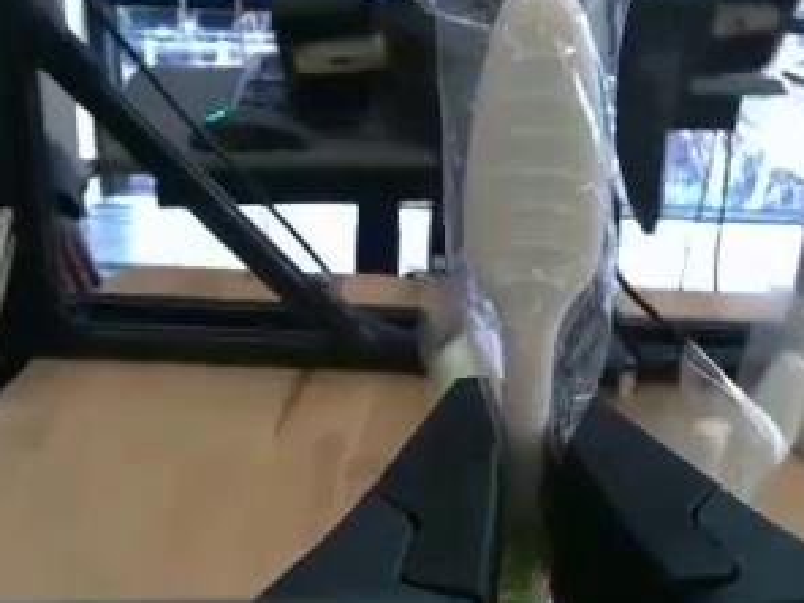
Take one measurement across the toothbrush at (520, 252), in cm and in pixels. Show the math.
Real size ≈ 1.4 cm
Endpoints: (465, 252), (598, 252)
Size in pixels = 598 − 465 = 133 px
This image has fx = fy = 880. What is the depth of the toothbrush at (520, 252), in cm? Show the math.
Distance = focal length × real size / size in pixels = 880 × 1.4 / 133 = 9.3 cm
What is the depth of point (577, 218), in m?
0.092
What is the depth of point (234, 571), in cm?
41.9
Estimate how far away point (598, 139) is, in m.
0.094
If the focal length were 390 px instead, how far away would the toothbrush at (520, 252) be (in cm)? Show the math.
Distance = focal length × real size / size in pixels = 390 × 1.4 / 133 = 4.1 cm
